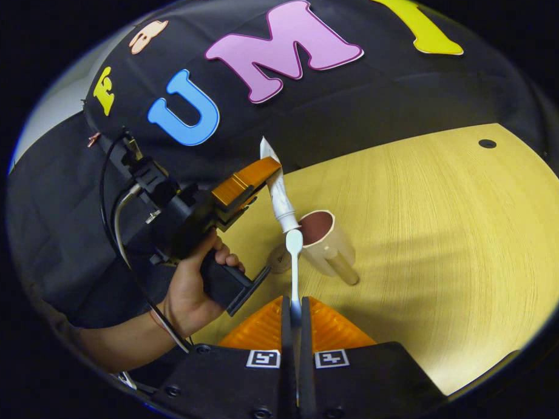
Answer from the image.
Prompt: At what distance from the camera does the cream cup @ (329,243) appear?
A. 46.5 cm
B. 25.7 cm
C. 84.3 cm
Response: B

Prompt: how far is the point at (346,140) from the wooden desktop @ (450,233) in real life
A. 44.8 cm
B. 23.2 cm
Response: A

Prompt: Compare the wooden desktop @ (450,233) with the point at (240,140): which one is closer to the camera?
A. the wooden desktop @ (450,233)
B. the point at (240,140)
Response: A

Prompt: At what distance from the camera does the point at (377,143) appear?
A. 52.5 cm
B. 112.4 cm
C. 76.9 cm
Response: A

